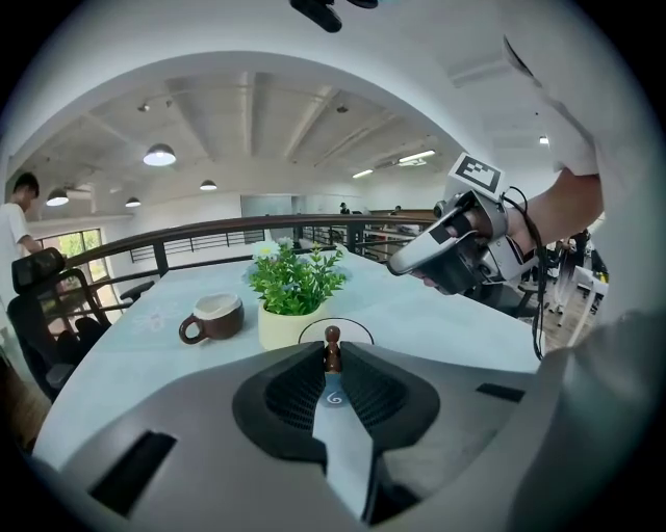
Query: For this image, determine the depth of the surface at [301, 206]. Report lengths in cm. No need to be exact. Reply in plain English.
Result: The depth of the surface at [301, 206] is 600 cm.
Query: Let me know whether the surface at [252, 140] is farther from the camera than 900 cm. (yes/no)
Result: No.
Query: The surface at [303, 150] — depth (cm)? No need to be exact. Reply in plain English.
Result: The surface at [303, 150] sits 485 cm from the camera.
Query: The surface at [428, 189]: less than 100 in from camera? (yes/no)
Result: No.
